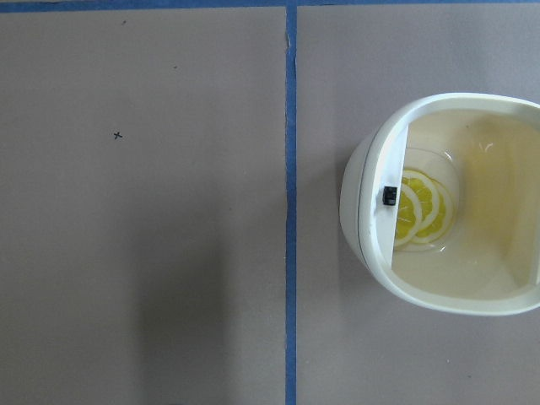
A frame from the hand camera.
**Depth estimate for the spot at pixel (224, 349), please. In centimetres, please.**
38.0

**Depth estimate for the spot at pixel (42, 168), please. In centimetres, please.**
38.0

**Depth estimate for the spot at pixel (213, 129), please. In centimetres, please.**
37.4

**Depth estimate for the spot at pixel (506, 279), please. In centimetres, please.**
28.4

